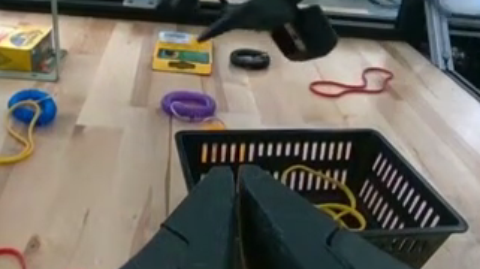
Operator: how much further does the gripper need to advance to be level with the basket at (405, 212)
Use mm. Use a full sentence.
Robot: For the fingertips to be even with the basket, the arm must advance 178 mm.
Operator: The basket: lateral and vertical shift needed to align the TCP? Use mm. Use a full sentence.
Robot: Lining up the fingers on the basket means moving them 130 mm to the right and 124 mm down.
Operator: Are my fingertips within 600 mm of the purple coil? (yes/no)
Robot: yes
